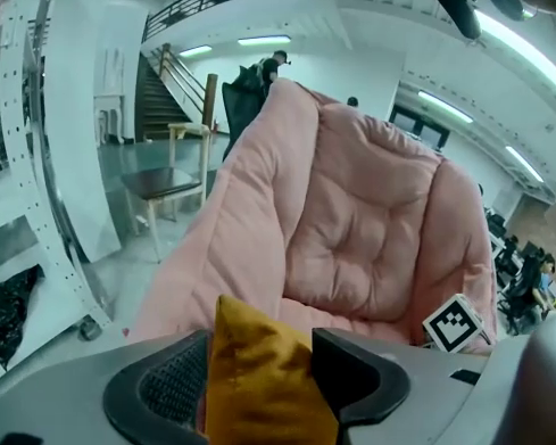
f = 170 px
how far away is the surface at [354, 98] from the camera in this shot
[centimetres]
Its depth is about 275.7 cm.
Looking at this photo, what's the depth of the surface at [330, 174] in centimetres?
Its depth is about 39.6 cm.
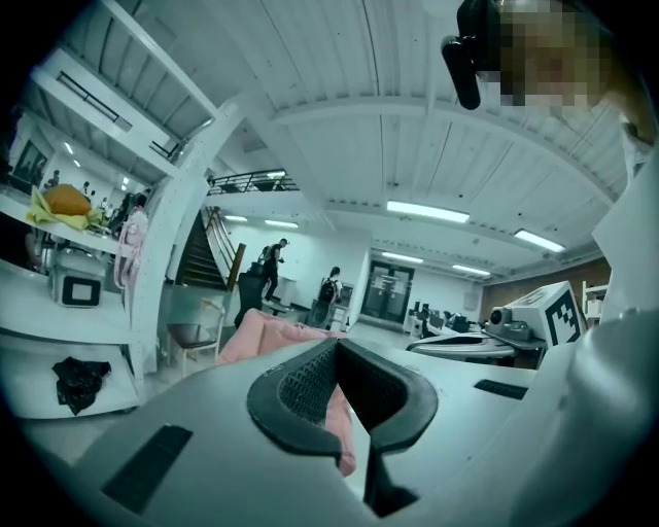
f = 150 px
how far away is the pink chair at [269, 336] from the camera in this shot
[centimetres]
Its depth is about 79.9 cm.
Looking at this photo, what's the depth of the surface at [285, 166] in centimetres?
Its depth is about 195.9 cm.
